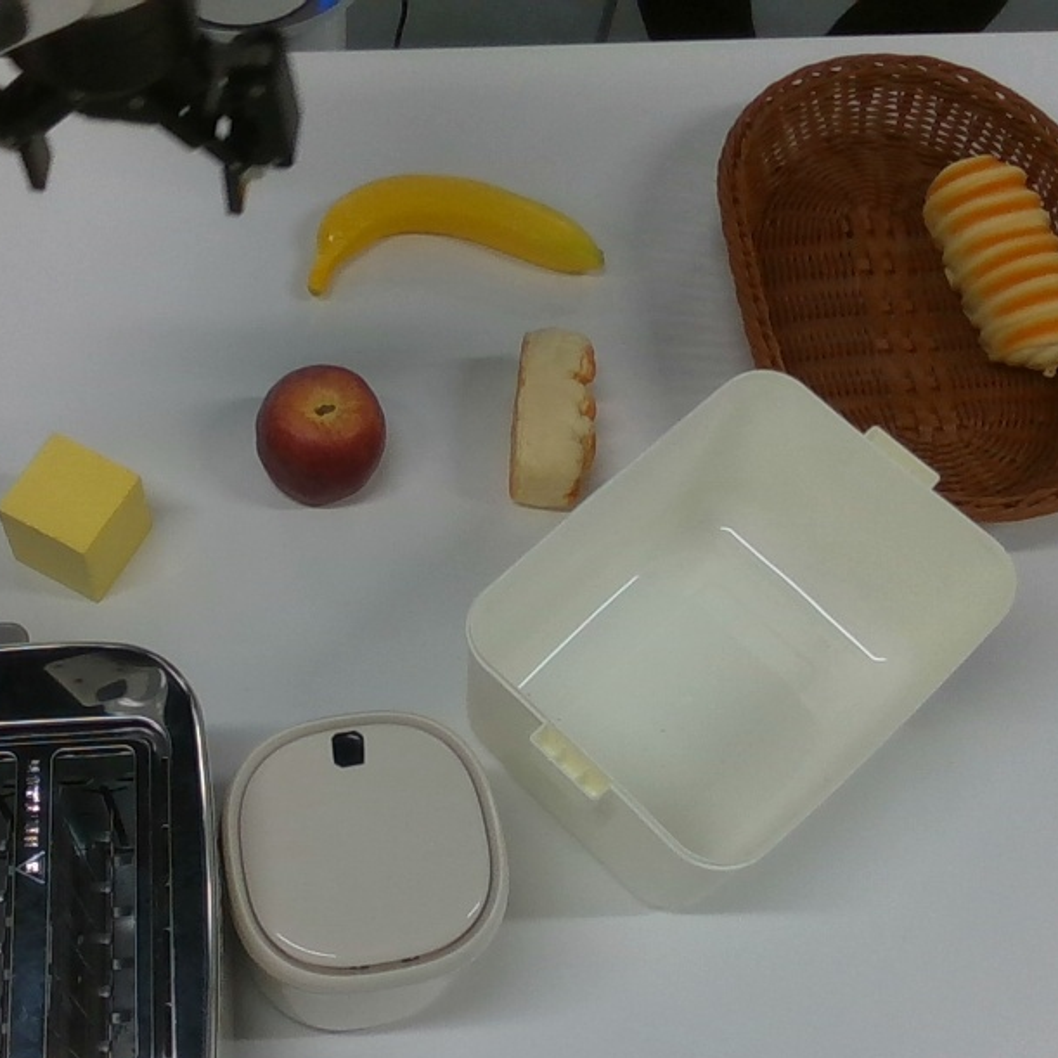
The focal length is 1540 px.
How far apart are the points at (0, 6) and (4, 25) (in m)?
0.010
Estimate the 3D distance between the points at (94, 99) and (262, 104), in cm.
7.2
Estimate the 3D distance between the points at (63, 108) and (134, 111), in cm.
3.1
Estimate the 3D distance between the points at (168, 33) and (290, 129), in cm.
9.5
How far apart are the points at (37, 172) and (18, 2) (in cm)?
18.4
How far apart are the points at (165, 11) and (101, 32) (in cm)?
2.6
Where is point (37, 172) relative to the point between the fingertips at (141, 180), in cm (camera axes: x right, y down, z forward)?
-4.5, 0.1, -1.6
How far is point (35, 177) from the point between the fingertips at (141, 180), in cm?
4.8
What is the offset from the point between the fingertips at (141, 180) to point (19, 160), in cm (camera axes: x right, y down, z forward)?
-5.2, -0.4, -1.8
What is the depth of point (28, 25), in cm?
53.2
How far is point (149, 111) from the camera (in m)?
0.632
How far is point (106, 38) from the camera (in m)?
0.566
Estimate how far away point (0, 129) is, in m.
0.669
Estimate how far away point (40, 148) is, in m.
0.701
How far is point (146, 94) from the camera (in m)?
0.625
